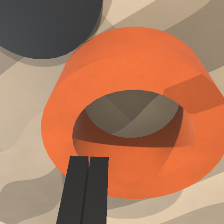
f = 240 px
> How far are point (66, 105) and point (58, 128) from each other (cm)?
I get 2 cm.
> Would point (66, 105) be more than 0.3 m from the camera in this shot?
no
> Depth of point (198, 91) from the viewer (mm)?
130 mm.
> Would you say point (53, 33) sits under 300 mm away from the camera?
yes
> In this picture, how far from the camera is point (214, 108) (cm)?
Roughly 14 cm from the viewpoint.
